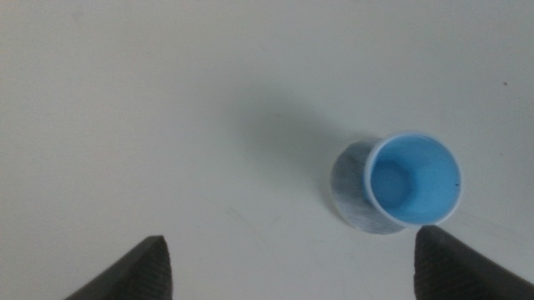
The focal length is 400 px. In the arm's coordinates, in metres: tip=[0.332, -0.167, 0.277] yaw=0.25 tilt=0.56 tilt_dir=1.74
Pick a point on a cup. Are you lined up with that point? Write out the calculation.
Cup: pixel (414, 178)
Spot straight below the gripper: (281, 241)
Offset right in the image ≈ 0.114 m
Offset up in the image ≈ 0.048 m
Image right, in the arm's axes = (cos(yaw), sin(yaw)) = (cos(0.25), sin(0.25)) = (0.969, 0.247)
Image up, in the arm's axes = (-sin(yaw), cos(yaw)) = (-0.247, 0.969)
Move = offset right × image right + offset up × image up = 0.114 × (0.969, 0.247) + 0.048 × (-0.247, 0.969) = (0.099, 0.075) m
Target = tip + move = (0.332, -0.167) + (0.099, 0.075) = (0.431, -0.092) m
Distance to move = √(0.099² + 0.075²) = 0.124 m
Lined up (within 0.02 m)? 0.124 ≥ 0.02, so no
